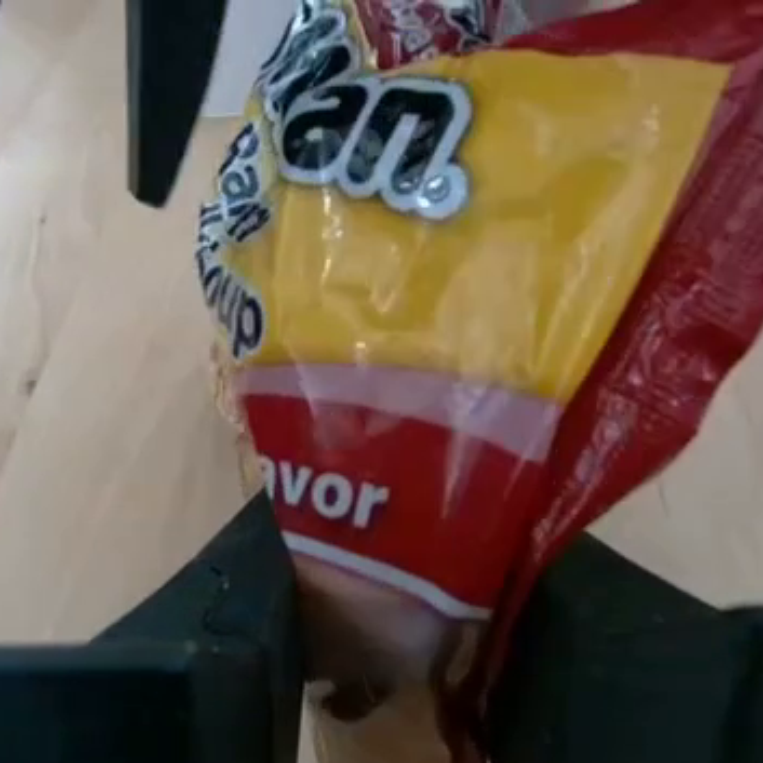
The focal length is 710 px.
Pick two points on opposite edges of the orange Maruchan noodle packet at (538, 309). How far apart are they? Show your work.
Real span ≈ 6.0 cm
Opposite edges: (244, 124), (701, 412)
Span in pixels = sqrt((701 - 244)^2 + (412 - 124)^2) = 540 px
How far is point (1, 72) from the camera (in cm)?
28.8
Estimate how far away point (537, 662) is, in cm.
6.7
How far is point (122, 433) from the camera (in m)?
0.18
